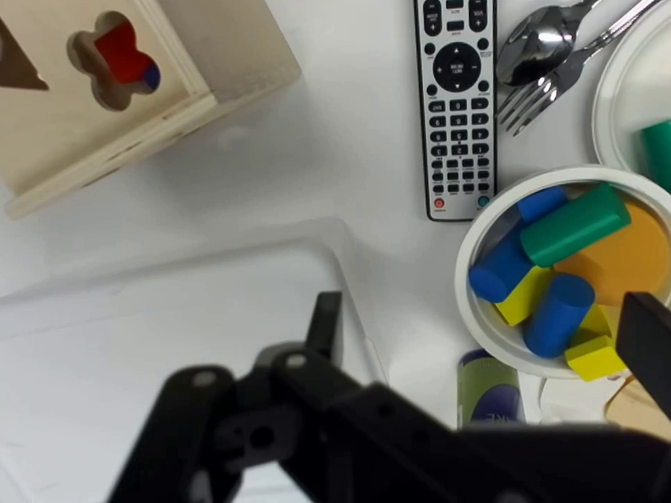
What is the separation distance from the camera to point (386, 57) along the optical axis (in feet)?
1.14

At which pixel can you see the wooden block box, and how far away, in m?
(239, 63), 0.276 m

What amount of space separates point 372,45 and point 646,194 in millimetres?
200

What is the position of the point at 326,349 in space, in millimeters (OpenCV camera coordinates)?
(-2, 24, 127)

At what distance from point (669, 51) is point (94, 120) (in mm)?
337

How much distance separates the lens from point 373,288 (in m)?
0.42

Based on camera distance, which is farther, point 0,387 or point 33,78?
point 0,387

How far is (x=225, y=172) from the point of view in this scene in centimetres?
40.8

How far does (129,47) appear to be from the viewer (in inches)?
10.10

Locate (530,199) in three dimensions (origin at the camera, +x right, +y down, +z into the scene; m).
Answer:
(0.127, -0.034, 0.322)

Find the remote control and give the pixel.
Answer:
(458, 130)

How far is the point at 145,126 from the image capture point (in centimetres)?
25.2

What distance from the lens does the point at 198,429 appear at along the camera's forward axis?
0.312 ft

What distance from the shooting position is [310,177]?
15.54 inches

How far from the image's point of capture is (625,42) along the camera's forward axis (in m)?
0.30

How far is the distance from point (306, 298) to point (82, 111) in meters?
0.15

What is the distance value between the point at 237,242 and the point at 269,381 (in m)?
0.33

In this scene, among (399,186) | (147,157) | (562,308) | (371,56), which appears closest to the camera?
(562,308)

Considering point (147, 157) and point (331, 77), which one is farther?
point (147, 157)
